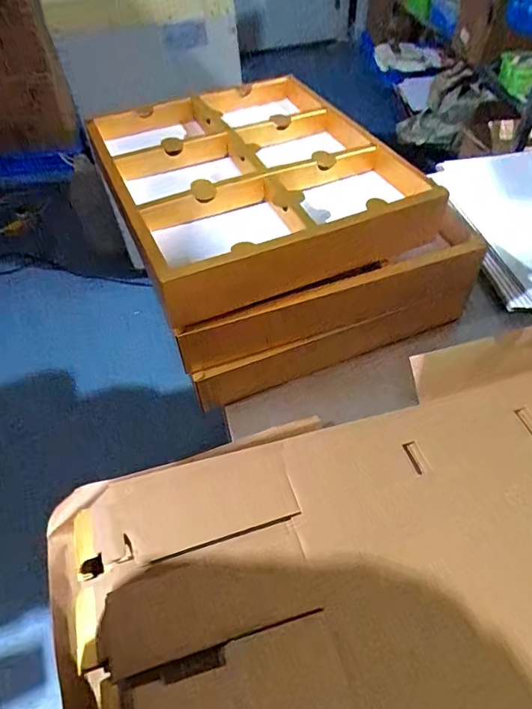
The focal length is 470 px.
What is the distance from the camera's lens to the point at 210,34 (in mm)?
1302

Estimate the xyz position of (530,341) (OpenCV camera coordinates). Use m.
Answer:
(0.379, -0.019, 0.680)

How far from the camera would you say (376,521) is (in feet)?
1.57

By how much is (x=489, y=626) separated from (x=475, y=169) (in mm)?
876

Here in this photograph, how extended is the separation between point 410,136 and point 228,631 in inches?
86.38

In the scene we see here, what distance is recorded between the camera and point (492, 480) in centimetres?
50.8

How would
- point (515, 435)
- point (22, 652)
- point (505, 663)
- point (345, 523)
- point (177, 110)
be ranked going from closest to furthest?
point (505, 663) → point (345, 523) → point (515, 435) → point (177, 110) → point (22, 652)

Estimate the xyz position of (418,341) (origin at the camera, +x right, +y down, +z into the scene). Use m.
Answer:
(0.244, -0.021, 0.757)

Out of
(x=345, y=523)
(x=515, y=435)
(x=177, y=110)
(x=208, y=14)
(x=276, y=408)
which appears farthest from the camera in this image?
(x=208, y=14)

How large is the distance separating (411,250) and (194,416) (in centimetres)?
38.3

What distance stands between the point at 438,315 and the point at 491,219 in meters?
0.34

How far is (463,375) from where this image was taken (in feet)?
2.22

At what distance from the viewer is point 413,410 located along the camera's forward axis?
1.860 ft

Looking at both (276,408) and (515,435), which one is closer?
(515,435)

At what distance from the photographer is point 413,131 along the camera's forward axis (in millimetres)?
2107

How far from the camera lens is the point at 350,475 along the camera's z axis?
20.10 inches

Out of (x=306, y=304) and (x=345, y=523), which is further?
(x=306, y=304)

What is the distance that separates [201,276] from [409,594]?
0.38 metres

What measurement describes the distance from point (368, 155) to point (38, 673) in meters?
1.26

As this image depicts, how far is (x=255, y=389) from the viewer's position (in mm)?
691

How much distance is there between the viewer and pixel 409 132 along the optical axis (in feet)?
7.02

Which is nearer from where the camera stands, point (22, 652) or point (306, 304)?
point (306, 304)

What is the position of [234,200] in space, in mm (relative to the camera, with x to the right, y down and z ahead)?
(-43, -211, 648)
